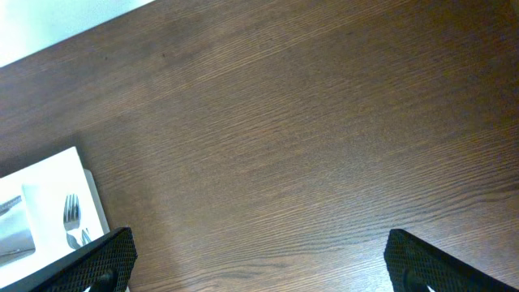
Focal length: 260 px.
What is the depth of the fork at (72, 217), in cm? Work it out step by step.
Physical size ≈ 7.3 cm
Edge pixels: (72, 194), (72, 247)
Size in pixels = 247 − 194 = 53 px
Depth = focal length × physical size / size in pixels = 260 × 7.3 / 53 = 35.8 cm
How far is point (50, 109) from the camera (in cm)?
40.2
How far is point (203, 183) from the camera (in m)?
0.362
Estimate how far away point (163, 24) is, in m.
0.387
